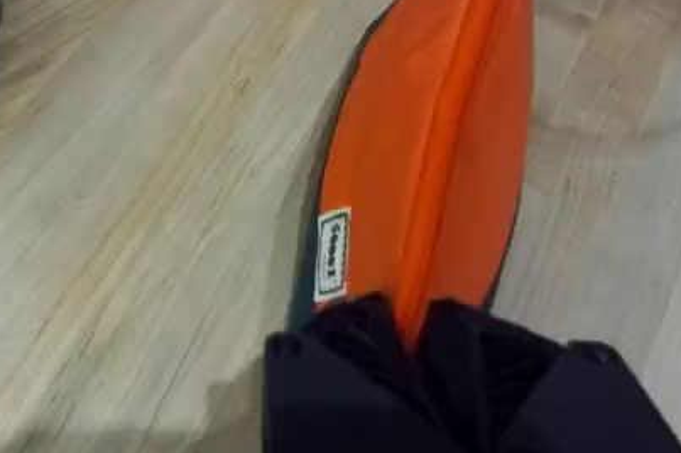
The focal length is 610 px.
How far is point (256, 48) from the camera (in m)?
0.327
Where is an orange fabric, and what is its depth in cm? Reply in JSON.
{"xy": [423, 169], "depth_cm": 20.2}
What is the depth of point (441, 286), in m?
0.202
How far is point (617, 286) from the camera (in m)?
0.303
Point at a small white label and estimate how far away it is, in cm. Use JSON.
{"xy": [333, 223], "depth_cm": 22.9}
